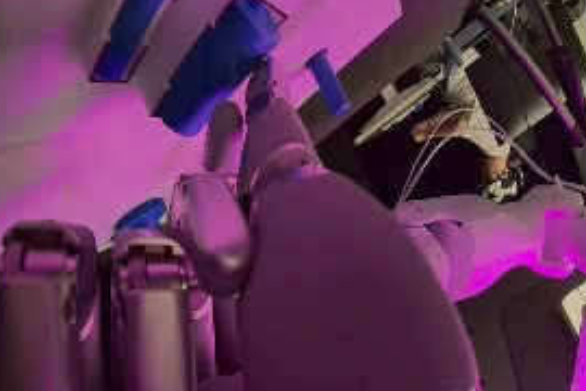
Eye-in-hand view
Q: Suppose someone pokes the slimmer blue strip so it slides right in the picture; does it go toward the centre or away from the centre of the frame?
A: toward the centre
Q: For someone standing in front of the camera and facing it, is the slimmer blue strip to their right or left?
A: right
